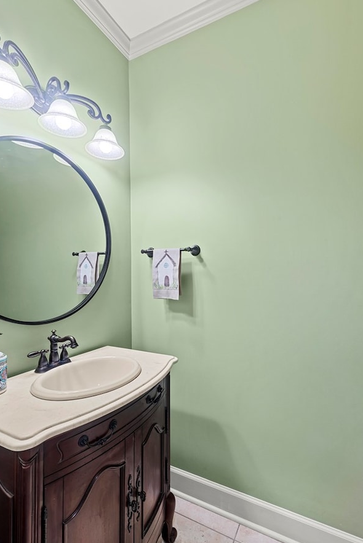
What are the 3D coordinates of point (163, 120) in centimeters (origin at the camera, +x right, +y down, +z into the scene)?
(-12, -96, 170)

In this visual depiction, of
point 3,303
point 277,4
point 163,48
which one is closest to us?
point 3,303

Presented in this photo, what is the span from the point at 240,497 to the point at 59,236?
5.50 ft

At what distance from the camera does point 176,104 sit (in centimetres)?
165

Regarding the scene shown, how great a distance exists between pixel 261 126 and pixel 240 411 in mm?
1539

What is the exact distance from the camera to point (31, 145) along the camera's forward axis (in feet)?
3.95

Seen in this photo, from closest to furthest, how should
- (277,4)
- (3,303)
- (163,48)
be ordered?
(3,303), (277,4), (163,48)

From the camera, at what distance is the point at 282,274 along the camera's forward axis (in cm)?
137

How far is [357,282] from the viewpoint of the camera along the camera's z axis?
1.23 metres

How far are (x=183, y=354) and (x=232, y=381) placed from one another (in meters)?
0.32

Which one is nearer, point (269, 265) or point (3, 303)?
point (3, 303)

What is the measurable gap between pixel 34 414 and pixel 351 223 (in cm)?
144

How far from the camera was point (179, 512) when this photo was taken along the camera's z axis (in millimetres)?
1499

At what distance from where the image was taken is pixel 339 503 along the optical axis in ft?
4.13

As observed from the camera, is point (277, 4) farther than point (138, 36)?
No

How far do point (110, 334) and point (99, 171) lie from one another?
97 centimetres

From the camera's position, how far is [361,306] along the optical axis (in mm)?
1219

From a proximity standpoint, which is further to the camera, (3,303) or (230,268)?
(230,268)

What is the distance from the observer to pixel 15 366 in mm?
1130

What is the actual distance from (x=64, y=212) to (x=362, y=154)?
144 centimetres

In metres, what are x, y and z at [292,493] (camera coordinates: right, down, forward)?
(0.55, 1.11, 1.35)

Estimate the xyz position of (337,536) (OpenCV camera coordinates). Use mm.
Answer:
(717, 1222, 1250)

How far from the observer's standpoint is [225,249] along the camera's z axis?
150 cm
